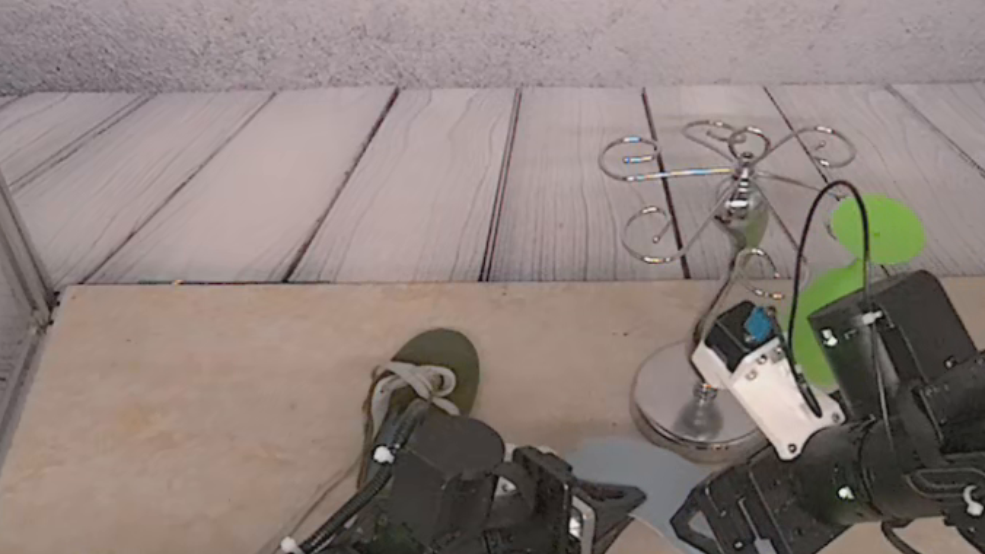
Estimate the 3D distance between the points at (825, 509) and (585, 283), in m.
0.668
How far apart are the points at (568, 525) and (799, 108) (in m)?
0.568
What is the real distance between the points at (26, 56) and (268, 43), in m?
0.231
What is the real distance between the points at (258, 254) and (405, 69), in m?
0.304
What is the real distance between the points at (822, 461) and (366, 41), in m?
0.639
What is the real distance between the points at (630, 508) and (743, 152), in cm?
31.0
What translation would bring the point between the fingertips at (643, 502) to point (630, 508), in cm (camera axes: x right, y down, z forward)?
-1.4, 0.1, -3.0
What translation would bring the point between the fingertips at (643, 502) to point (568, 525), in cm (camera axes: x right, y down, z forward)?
-6.1, 0.7, -7.9
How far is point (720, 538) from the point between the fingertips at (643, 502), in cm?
19.3
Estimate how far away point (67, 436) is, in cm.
111.8
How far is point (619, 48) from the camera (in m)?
1.054
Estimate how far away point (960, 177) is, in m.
1.161
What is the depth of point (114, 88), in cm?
107.8
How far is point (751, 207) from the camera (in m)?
0.917
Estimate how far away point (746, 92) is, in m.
1.088
